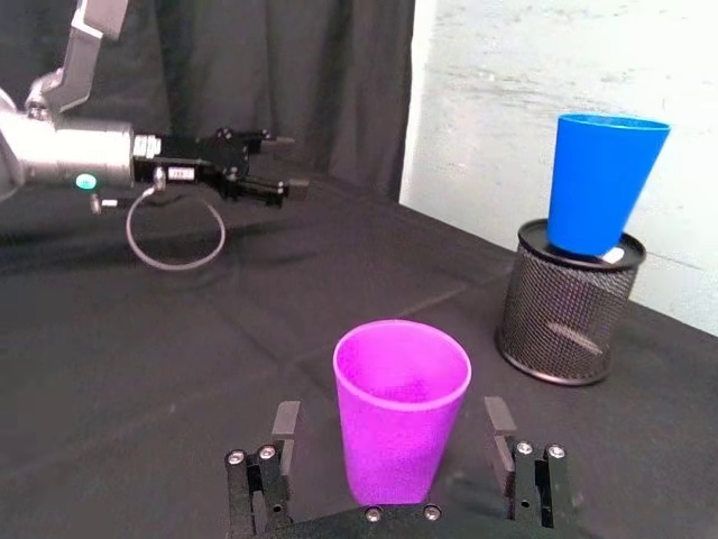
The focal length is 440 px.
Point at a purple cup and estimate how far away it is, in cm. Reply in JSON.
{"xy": [402, 373], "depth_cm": 24.6}
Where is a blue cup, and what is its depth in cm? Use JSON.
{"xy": [607, 154], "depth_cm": 25.2}
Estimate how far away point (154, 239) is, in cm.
50.9
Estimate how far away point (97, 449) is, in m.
0.249
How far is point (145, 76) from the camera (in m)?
0.724
